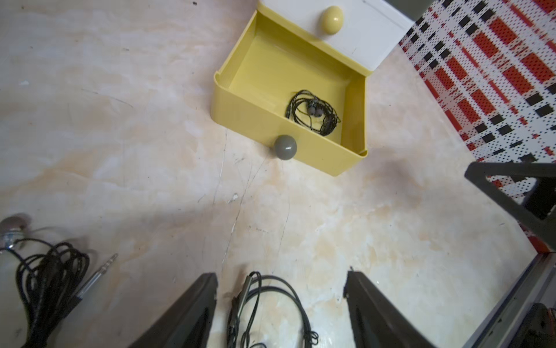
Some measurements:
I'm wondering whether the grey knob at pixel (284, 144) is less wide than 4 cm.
yes
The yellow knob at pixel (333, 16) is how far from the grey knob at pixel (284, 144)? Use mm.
Somewhere around 161 mm.
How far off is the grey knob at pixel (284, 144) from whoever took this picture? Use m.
I'd estimate 0.228 m.
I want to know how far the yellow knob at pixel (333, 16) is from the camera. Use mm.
Roughly 240 mm from the viewpoint.
